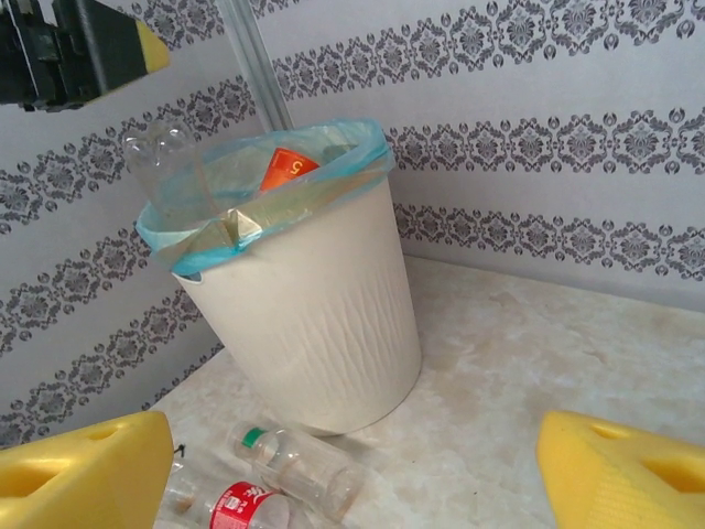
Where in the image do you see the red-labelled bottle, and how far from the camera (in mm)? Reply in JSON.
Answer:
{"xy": [237, 507], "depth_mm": 398}

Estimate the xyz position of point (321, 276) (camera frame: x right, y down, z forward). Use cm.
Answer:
(-2.8, 0.6, 38.9)

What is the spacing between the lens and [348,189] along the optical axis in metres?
0.365

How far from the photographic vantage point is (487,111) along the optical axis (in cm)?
55.4

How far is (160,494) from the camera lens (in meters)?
0.091

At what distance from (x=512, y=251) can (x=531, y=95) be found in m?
0.231

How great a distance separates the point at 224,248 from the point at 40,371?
1.478ft

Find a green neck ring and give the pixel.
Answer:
[252, 438]

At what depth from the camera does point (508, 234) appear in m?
0.639

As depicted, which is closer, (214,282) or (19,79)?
(19,79)

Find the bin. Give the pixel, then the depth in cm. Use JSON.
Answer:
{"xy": [320, 309], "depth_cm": 40.6}

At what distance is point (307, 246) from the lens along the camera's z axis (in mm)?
367

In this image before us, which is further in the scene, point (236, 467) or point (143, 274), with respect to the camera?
point (143, 274)

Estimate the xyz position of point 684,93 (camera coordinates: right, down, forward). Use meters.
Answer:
(0.322, -0.171, 0.416)

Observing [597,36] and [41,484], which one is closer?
[41,484]

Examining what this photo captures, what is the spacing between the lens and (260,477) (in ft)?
1.469

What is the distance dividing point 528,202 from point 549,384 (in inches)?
9.63

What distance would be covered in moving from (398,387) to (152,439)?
1.465ft

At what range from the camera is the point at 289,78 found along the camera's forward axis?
744 mm

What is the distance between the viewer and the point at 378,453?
475 millimetres
